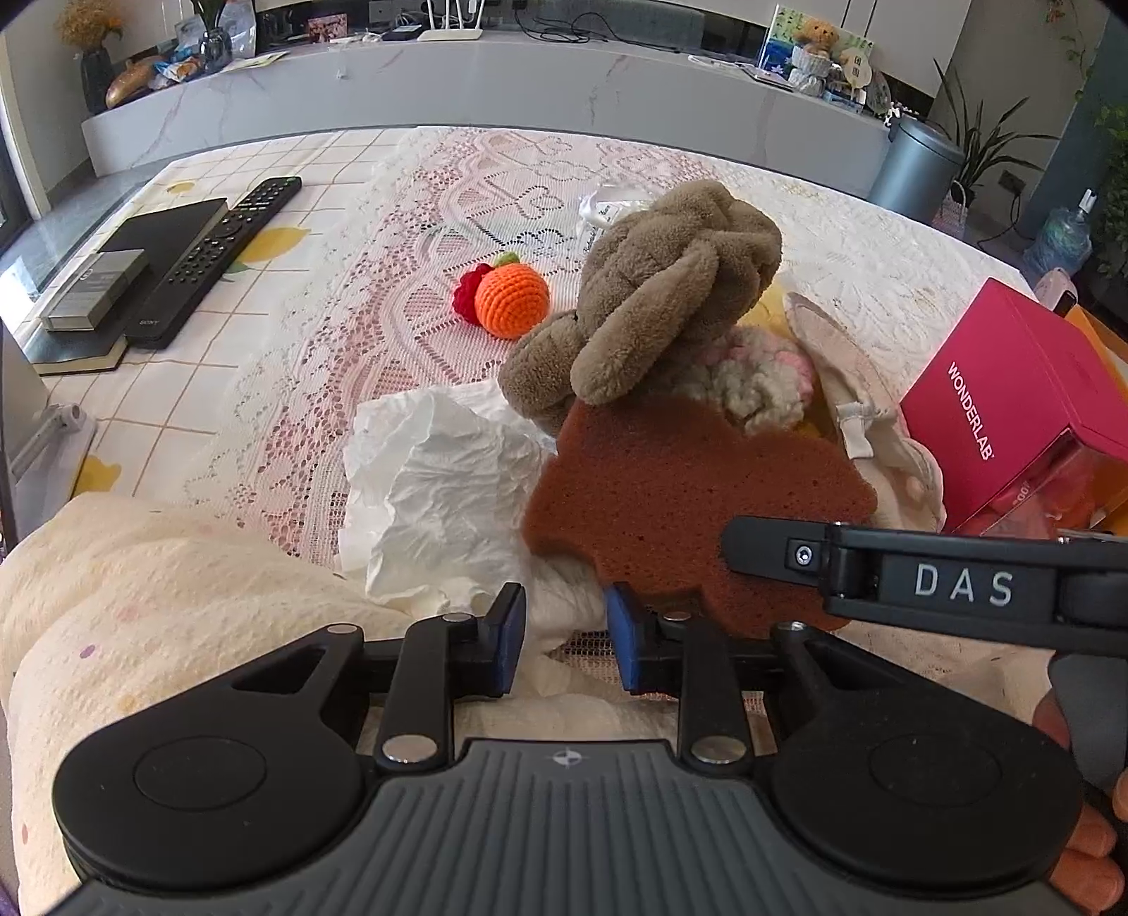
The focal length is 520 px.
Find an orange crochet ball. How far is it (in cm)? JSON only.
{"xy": [511, 300], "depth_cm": 26.5}
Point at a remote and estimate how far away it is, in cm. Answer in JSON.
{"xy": [197, 271], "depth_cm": 29.0}
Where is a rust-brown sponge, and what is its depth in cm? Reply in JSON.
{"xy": [640, 487], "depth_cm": 17.5}
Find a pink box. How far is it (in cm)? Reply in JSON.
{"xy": [992, 376], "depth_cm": 20.5}
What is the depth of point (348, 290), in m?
0.300
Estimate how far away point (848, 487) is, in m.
0.169
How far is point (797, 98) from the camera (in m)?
1.208
